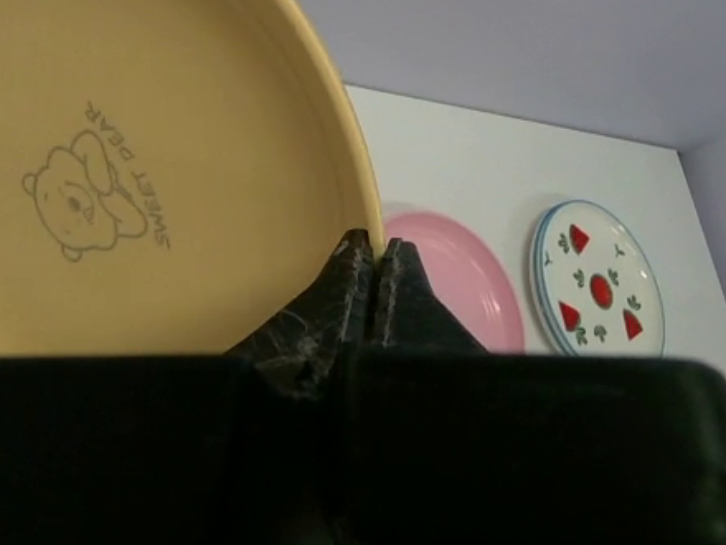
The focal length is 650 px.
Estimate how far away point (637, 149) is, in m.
0.909
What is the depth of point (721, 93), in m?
0.807
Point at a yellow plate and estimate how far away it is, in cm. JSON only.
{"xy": [122, 154], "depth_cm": 17.3}
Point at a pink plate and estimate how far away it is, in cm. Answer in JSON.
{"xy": [471, 286], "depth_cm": 60.1}
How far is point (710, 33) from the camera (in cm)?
65.2
